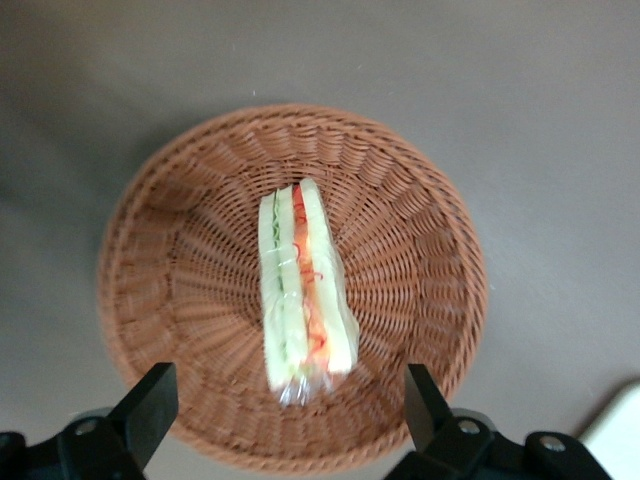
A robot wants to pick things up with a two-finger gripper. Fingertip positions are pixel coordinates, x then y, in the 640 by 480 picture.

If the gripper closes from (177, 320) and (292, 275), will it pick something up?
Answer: No

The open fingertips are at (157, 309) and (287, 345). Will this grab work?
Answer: No

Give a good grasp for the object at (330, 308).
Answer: [[253, 362], [365, 306]]

